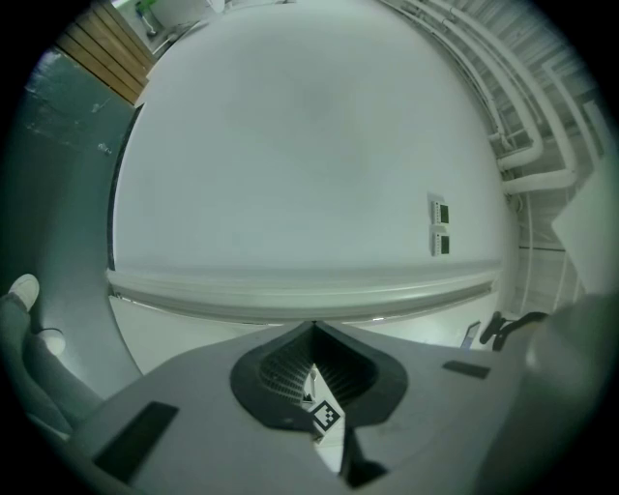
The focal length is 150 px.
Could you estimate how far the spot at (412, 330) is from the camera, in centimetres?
about 39.8 centimetres

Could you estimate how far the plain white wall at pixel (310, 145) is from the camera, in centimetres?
about 37.2 centimetres

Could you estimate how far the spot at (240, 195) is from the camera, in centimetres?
about 36.7 centimetres

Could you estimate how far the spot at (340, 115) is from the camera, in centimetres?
about 36.7 centimetres

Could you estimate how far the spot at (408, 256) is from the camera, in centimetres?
about 40.9 centimetres

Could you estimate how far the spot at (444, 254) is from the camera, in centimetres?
about 42.0 centimetres

